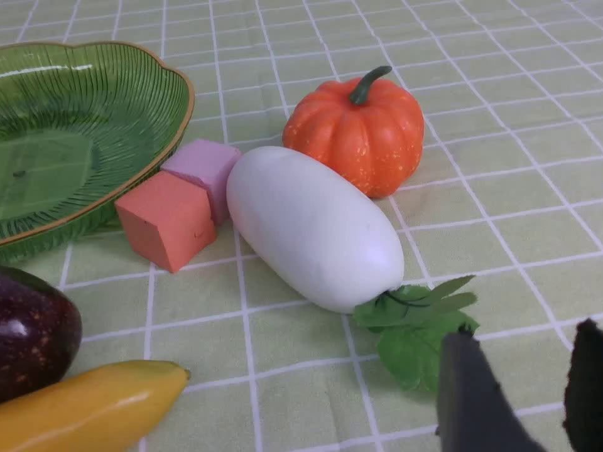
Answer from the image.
3D dist the surface at (401, 83) to the surface at (585, 283) ... 22.9 cm
farther from camera (the surface at (585, 283) vs the surface at (577, 56)) ... The surface at (577, 56)
viewer distance to the surface at (440, 260) ... 30.3 cm
d(the surface at (577, 56), the surface at (440, 260)) ... 27.3 cm
